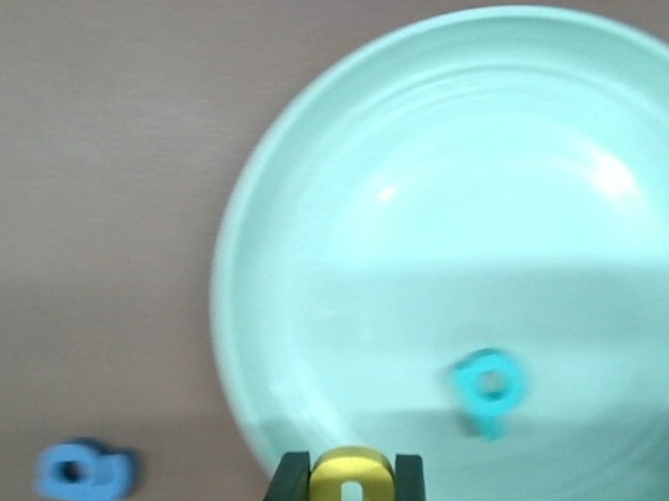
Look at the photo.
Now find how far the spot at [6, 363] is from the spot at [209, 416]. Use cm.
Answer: About 8.2 centimetres.
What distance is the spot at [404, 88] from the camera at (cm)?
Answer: It's roughly 20.1 centimetres from the lens.
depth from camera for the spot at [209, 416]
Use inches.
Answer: About 9.1 inches.
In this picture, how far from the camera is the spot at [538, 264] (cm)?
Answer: Somewhere near 20.9 centimetres.
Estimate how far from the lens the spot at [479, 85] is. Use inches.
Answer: 7.9 inches, roughly.
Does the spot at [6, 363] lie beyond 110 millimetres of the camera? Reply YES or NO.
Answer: YES
